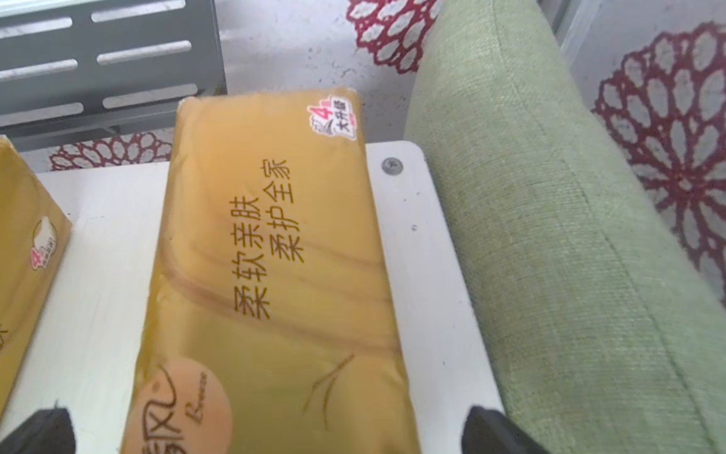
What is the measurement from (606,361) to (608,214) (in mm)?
62

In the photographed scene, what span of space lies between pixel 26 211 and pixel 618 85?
45.1cm

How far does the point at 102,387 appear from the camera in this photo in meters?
0.174

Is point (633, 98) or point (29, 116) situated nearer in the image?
point (29, 116)

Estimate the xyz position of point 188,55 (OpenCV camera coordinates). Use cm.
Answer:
(-13.5, -12.4, 29.8)

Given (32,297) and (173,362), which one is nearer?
(173,362)

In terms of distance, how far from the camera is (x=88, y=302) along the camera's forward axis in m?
0.194

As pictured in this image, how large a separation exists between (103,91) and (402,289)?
10.14 inches

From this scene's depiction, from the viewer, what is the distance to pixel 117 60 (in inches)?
11.31

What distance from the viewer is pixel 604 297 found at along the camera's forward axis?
0.622ft

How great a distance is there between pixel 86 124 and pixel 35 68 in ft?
0.205

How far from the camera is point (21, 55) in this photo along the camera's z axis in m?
0.269

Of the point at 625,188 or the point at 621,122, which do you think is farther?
the point at 621,122

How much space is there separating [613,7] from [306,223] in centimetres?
37.5

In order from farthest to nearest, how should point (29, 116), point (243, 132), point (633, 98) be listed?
point (633, 98) > point (29, 116) > point (243, 132)

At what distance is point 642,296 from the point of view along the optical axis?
7.43 inches

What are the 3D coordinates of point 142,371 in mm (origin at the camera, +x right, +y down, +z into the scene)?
(-60, 37, 107)

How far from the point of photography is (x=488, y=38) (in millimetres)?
275

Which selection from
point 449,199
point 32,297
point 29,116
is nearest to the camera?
point 32,297

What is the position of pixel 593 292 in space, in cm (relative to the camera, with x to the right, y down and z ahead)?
(8.5, 2.3, 19.2)

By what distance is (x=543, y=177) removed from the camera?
0.223 metres

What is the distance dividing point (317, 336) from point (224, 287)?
0.098 feet

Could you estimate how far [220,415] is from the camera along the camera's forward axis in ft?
0.333
